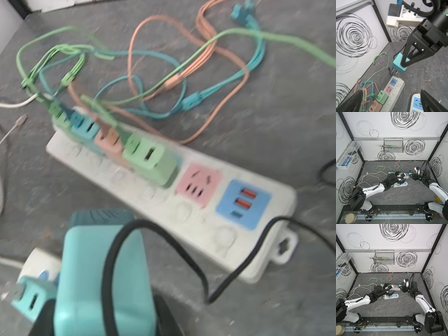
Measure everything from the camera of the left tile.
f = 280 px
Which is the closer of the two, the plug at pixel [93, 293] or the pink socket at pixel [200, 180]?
The plug.
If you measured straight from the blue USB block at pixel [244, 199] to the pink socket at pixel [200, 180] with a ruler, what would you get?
About 41 mm.
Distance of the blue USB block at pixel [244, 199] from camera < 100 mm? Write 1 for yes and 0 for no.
0
